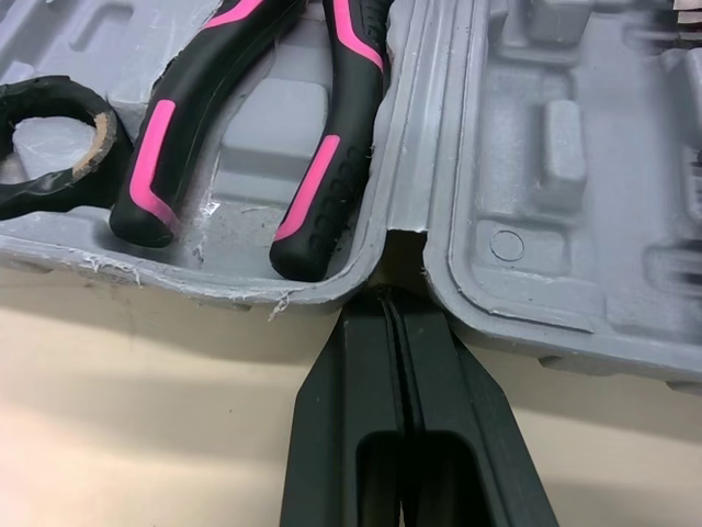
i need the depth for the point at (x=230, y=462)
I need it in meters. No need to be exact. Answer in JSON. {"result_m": 0.09}
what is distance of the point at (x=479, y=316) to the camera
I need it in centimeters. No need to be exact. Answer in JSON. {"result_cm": 8}
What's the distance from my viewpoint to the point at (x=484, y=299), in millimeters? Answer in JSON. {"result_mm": 76}
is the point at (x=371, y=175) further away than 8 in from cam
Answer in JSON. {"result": false}
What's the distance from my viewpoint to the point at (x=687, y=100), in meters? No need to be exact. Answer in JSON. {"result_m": 0.10}
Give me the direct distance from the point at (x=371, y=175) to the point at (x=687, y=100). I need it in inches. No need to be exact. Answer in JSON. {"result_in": 3}
